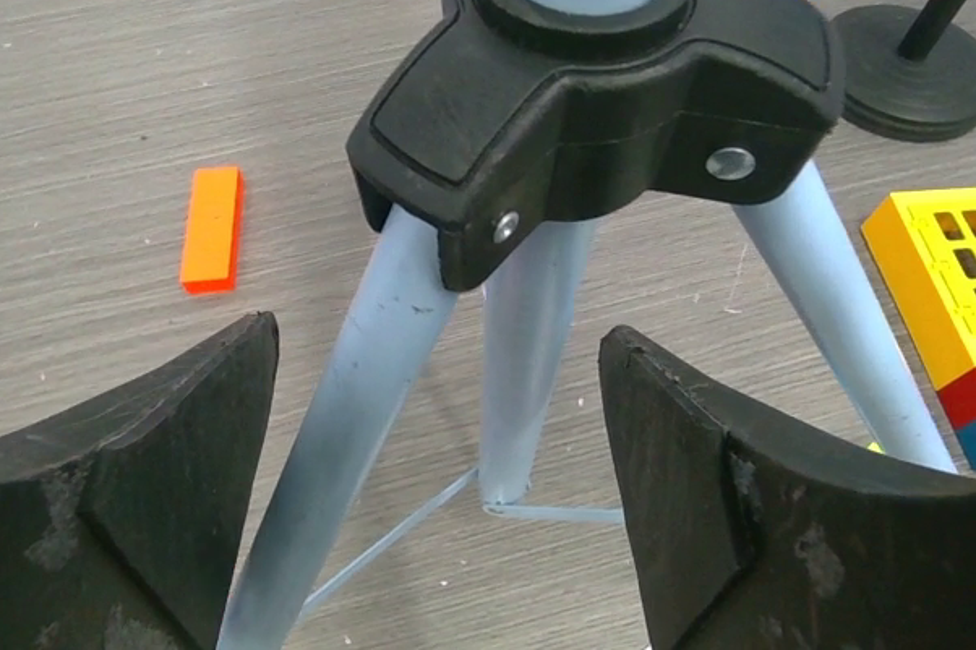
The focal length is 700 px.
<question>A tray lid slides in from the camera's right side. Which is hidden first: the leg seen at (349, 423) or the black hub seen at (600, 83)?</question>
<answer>the black hub</answer>
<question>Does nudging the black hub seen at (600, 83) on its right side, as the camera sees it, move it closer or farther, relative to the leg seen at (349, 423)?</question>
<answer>closer</answer>
